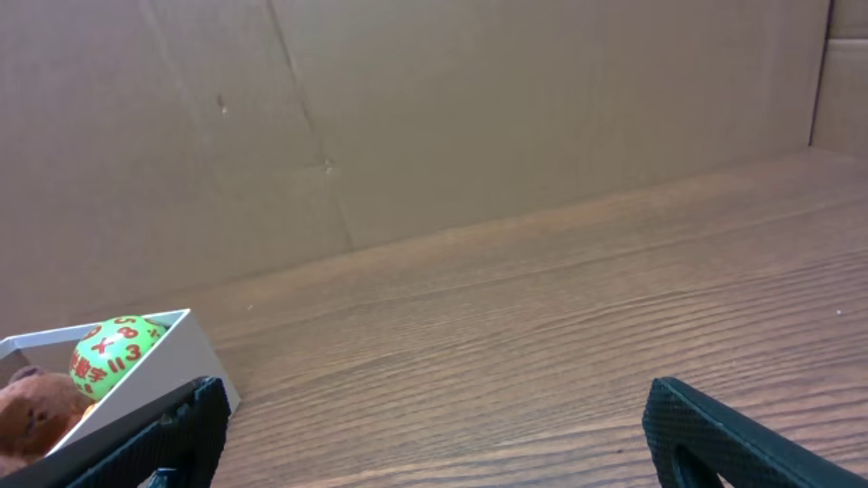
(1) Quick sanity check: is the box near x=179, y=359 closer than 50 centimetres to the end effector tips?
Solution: Yes.
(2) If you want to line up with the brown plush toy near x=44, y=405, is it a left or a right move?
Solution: Going by the photo, left.
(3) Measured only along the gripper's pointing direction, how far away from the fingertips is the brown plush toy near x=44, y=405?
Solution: It's 16.3 centimetres.
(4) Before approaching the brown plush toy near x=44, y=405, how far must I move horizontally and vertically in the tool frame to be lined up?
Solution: Move 27.9 centimetres left and 16.7 centimetres down.
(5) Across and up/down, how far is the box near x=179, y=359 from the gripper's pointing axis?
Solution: Move 19.4 centimetres left and 15.1 centimetres down.
